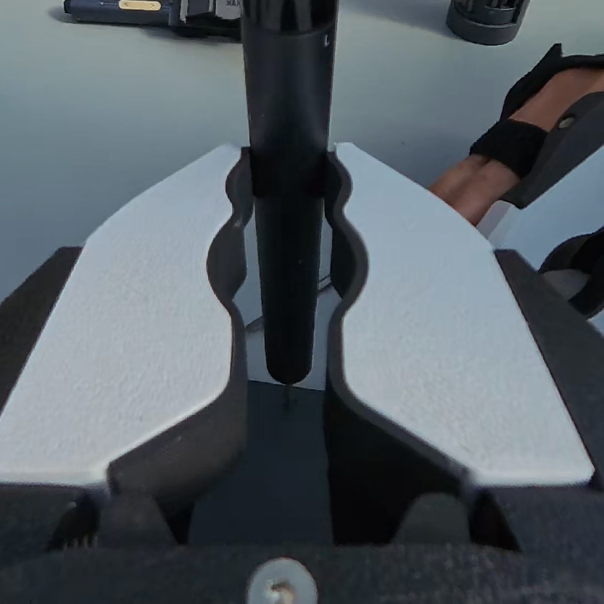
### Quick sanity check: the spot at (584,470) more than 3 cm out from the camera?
Yes

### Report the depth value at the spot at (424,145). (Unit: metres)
0.36 m

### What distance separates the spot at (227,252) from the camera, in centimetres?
10 cm

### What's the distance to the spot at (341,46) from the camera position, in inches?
16 in

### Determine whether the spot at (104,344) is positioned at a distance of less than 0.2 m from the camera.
Yes

